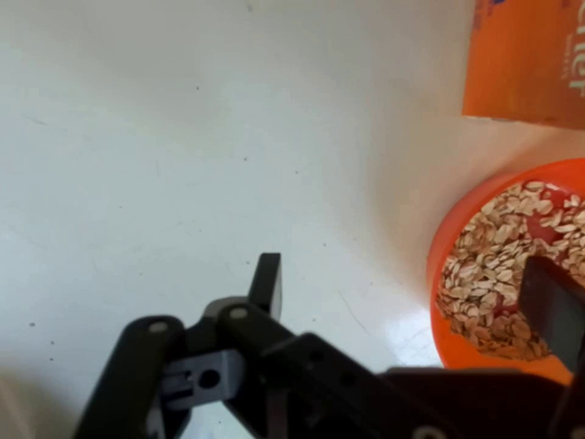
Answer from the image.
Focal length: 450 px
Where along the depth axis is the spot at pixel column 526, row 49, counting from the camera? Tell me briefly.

About 140 mm from the camera.

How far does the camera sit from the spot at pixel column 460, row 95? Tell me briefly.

That's 209 mm.

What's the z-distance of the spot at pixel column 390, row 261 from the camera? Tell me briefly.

It's roughly 231 mm from the lens.

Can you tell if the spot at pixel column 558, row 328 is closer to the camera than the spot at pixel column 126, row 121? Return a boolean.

true

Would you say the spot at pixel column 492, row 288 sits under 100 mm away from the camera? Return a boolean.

false

